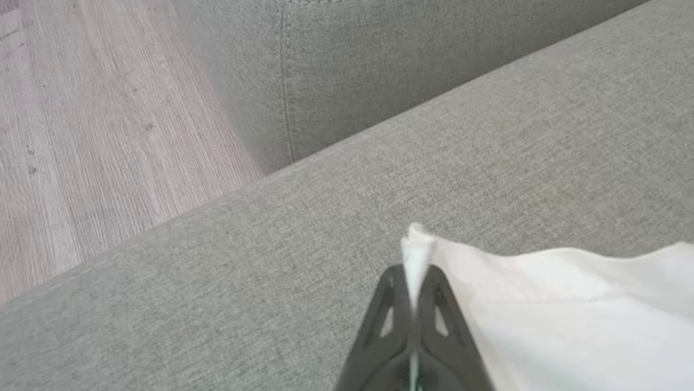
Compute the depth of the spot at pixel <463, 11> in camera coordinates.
290 mm

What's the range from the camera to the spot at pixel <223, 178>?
629 mm

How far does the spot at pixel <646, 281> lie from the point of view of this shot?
121 mm

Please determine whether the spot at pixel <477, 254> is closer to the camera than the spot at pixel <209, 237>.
yep

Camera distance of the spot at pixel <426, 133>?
184 mm

